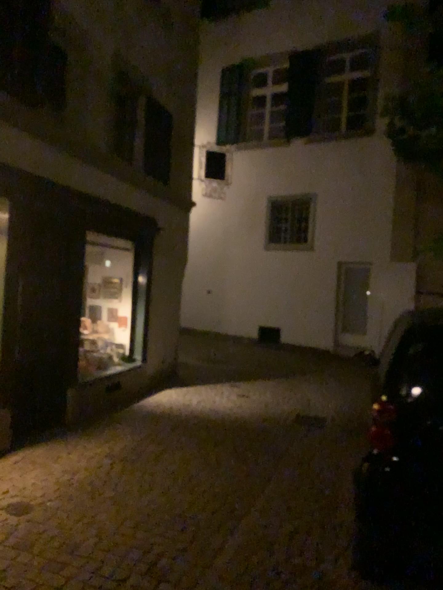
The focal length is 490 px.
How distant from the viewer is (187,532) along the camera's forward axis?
3168mm

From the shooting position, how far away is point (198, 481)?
3.96m

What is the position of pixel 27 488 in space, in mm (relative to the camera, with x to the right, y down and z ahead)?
(-1403, 1456, 3529)

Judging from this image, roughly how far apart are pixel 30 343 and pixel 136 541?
2.22 meters

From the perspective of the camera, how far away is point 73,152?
4.80 meters

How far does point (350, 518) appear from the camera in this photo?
11.5 ft

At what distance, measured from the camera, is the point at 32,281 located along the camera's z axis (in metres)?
4.50

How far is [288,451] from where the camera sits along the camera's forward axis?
4816mm

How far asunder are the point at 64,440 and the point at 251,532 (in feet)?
7.06

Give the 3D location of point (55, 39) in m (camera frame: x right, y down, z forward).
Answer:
(-1.48, -2.24, 4.36)

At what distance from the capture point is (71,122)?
4.74 meters

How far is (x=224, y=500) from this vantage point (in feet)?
12.1

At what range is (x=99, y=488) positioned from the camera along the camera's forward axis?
12.0ft

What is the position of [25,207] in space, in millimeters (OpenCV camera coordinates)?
(-1728, -719, 4297)

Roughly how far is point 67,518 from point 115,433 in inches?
68.4
